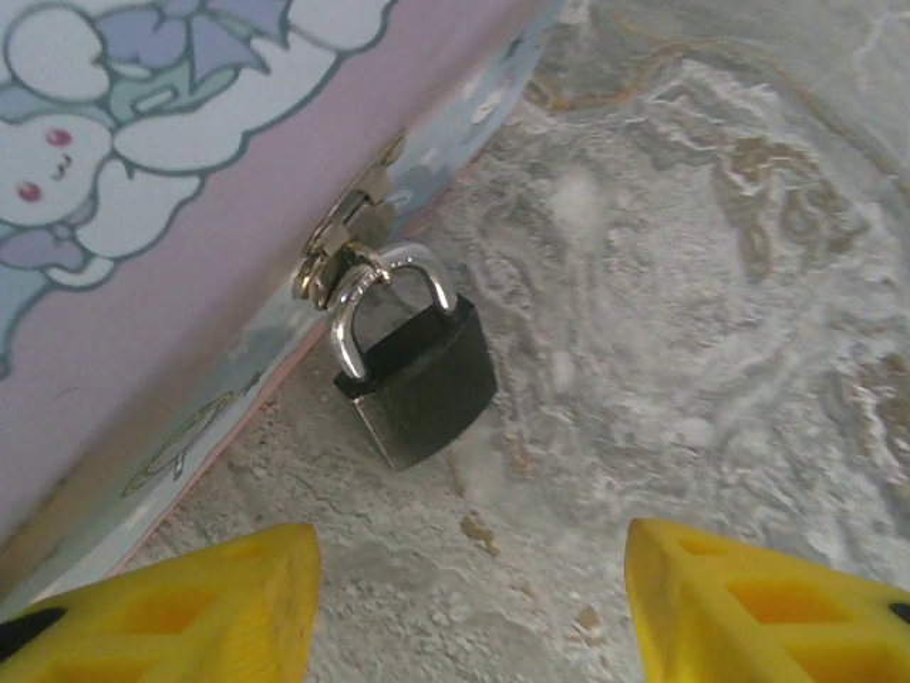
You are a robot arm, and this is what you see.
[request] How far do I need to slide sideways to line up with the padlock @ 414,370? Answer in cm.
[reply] left: 1.1 cm
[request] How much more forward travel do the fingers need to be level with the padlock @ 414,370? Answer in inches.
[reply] 1.1 in
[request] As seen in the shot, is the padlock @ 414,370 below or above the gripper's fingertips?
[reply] above
